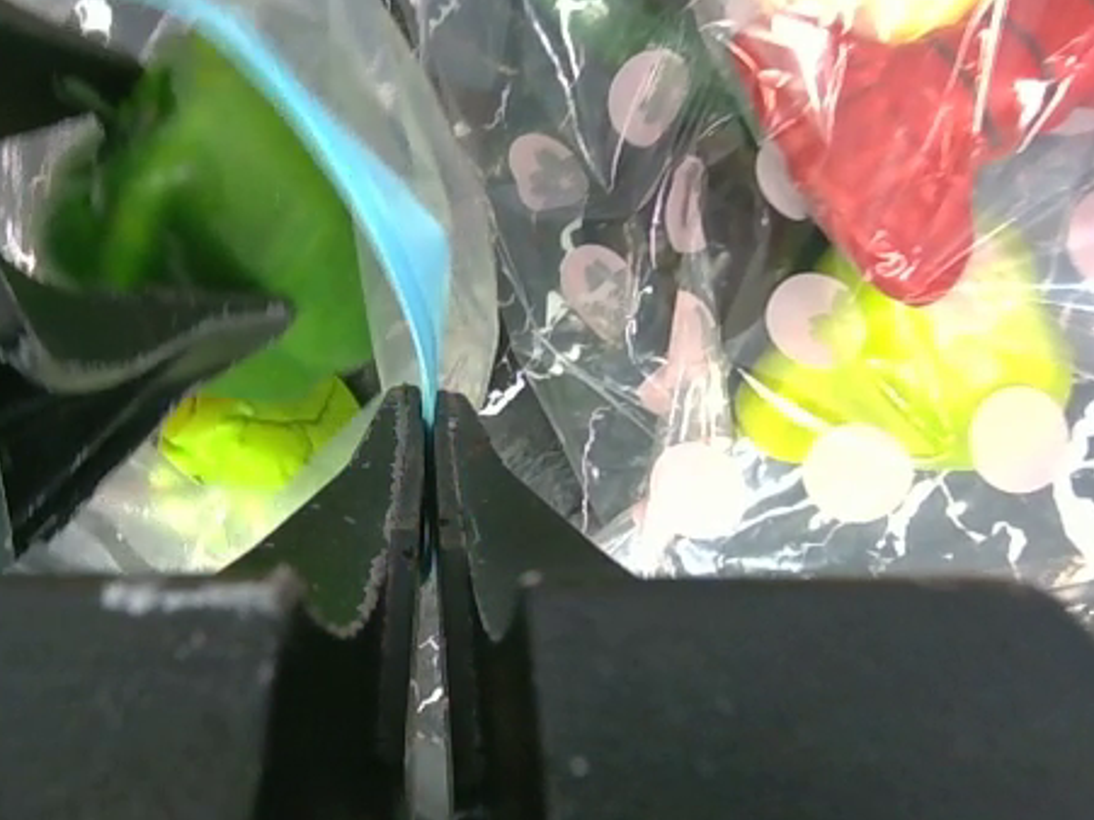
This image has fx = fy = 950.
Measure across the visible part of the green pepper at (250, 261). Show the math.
True span ≈ 8.7 cm
Edge pixels: (104, 131), (363, 362)
Span in pixels = √((363 − 104)² + (362 − 131)²) = 347 px
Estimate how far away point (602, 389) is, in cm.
29.5
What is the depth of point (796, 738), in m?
0.031
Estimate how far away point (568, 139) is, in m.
0.269
